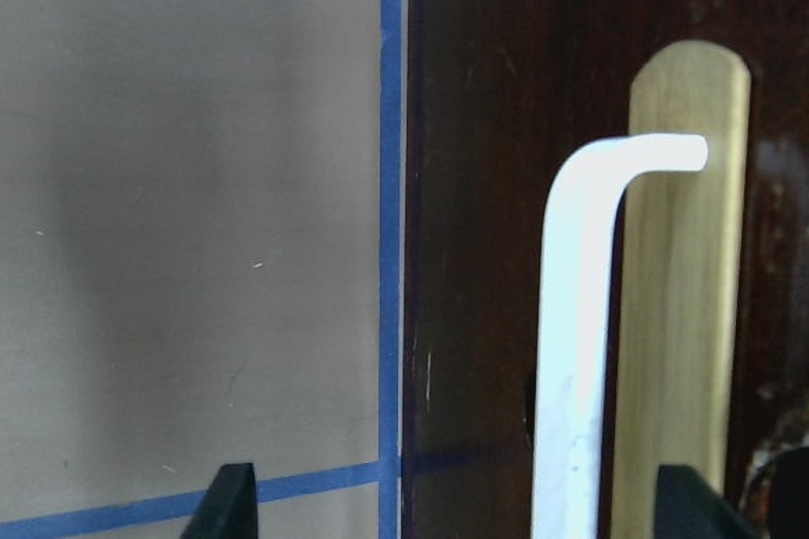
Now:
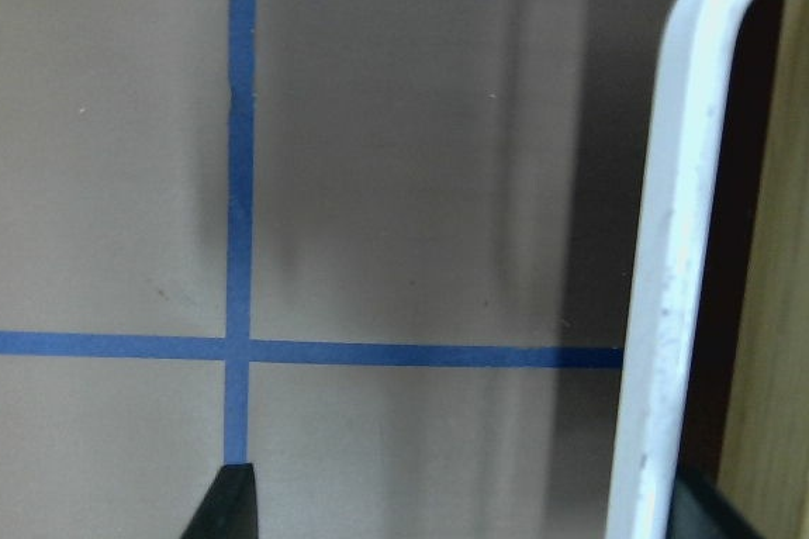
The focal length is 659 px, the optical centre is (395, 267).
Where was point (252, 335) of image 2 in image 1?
out of view
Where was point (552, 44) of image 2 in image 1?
[122, 174]
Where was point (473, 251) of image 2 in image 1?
[62, 408]
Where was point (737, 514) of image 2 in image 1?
on the gripper
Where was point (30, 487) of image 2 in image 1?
out of view
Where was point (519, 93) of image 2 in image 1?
[91, 229]
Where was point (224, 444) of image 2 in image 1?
out of view
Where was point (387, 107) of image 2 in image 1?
out of view
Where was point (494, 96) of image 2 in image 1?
[59, 235]
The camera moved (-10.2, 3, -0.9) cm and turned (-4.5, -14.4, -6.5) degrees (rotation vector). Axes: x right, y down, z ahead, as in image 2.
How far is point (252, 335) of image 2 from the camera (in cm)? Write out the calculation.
Match in image 1: out of view, so can't triangulate
Depth by eye: about 28.6 cm
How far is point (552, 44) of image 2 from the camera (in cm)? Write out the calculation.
Match in image 1: (122, 174)
Lens distortion: small
With the camera's turn undone = (122, 174) rotated by (4.5, 14.4, 6.5) degrees = (312, 108)
Shift in x = 312 - 552 = -240 px
Pixels from centre = 312 - 395 = -83 px
Depth = (focal length * move right - pixels from centre * move ahead) / shift = (659 * (-10.2) - (-83) * (-0.9)) / (-240) = (-6721.8 - 74.7) / (-240) = -6796.5 / (-240) = 28.3 cm
